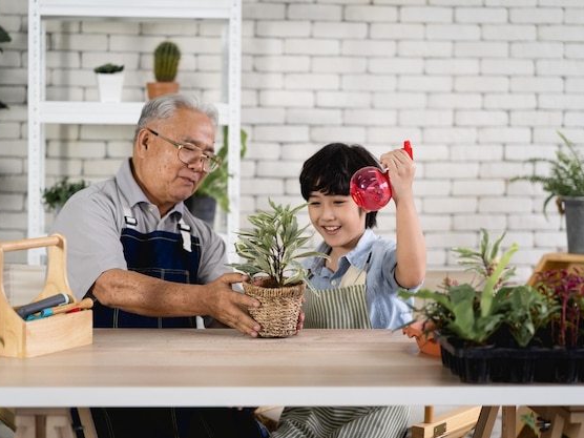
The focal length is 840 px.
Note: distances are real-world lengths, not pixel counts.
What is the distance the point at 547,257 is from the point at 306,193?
1838mm

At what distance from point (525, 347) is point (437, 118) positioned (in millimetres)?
2959

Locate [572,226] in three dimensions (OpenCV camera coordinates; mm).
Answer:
(1335, 35, 3992)

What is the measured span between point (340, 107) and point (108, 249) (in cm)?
225

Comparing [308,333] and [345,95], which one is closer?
[308,333]

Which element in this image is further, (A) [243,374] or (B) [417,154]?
(B) [417,154]

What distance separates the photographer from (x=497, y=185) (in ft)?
15.0

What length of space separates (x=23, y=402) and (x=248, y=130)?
9.81 feet

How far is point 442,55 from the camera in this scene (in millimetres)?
4512

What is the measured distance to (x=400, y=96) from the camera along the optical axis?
450cm

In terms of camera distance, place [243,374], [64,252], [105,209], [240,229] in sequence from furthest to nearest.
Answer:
[240,229], [105,209], [64,252], [243,374]

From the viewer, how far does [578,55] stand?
4.57 metres

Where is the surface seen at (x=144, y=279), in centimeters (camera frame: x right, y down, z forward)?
(-42, 17, 238)

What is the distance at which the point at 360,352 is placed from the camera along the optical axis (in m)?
2.02

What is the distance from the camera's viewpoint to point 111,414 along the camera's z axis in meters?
2.36

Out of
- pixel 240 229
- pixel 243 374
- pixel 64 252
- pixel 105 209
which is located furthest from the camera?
pixel 240 229

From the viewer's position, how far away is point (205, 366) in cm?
181

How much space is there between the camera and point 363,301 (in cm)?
260

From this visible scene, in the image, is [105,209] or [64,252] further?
[105,209]

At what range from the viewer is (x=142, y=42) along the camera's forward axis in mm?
4371

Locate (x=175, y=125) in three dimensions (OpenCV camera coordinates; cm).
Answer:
(-39, -31, 279)

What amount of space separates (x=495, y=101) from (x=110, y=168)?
2.10 metres

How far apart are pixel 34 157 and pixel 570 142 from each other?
2.80m
